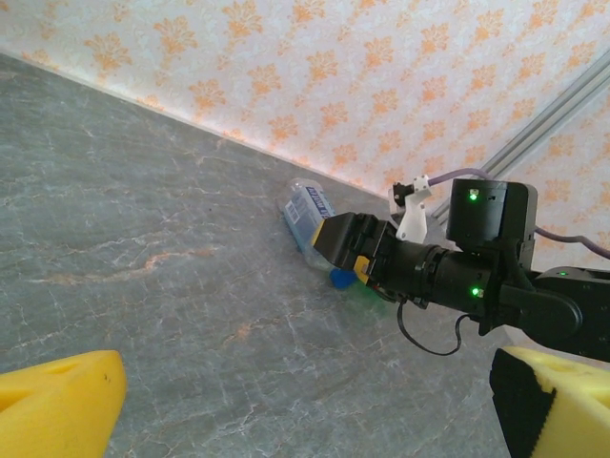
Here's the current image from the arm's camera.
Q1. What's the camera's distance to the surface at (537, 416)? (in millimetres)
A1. 74

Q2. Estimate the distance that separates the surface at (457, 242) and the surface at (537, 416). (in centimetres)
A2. 28.6

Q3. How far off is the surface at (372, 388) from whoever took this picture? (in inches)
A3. 16.4

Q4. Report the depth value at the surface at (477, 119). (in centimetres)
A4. 75.5

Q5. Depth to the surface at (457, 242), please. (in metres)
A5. 0.342

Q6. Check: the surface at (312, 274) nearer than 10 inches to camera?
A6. No

